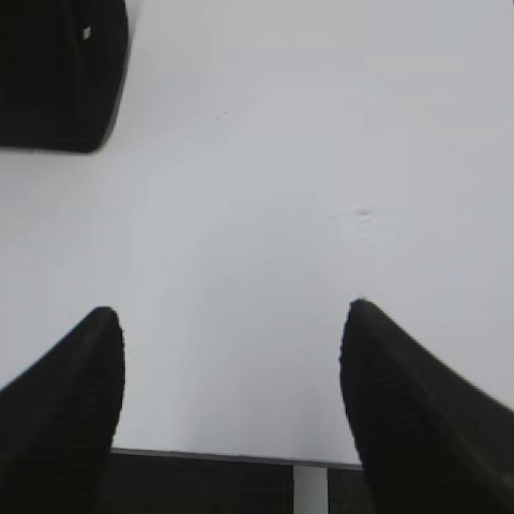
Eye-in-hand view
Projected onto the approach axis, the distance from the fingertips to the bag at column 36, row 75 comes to 12.3 in.
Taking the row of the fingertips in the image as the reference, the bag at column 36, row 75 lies above it.
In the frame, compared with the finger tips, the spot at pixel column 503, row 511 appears lower.
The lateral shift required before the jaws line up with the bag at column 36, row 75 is 5.6 in to the left.
